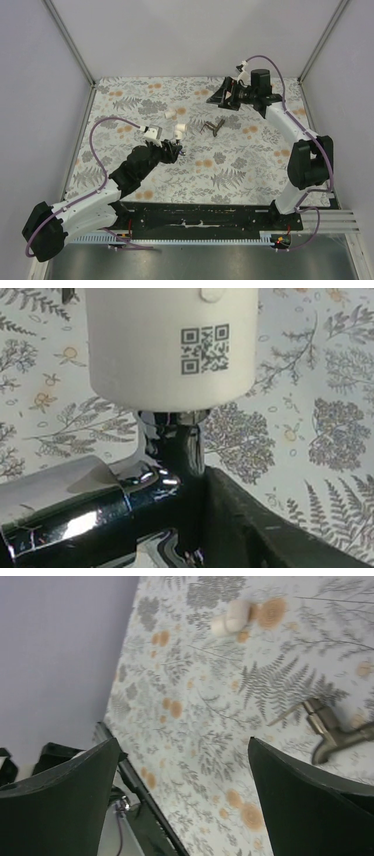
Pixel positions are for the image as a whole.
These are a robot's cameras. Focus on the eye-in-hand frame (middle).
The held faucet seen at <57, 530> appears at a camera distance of 112 mm.
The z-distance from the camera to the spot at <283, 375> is 433 mm.
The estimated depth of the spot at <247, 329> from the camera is 114 mm.
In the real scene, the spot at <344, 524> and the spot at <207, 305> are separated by 324 mm, point to point.
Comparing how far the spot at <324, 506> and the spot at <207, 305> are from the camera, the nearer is the spot at <207, 305>.
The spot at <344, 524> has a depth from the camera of 398 mm.
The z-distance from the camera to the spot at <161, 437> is 125 mm.
